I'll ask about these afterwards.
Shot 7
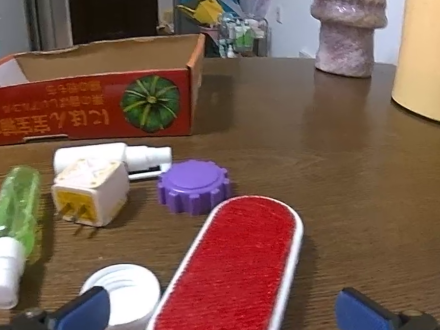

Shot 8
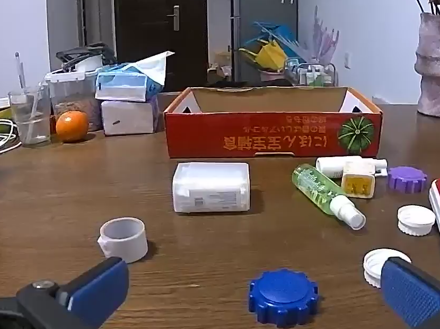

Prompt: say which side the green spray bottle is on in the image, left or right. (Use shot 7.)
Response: Left.

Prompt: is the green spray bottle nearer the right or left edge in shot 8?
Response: Right.

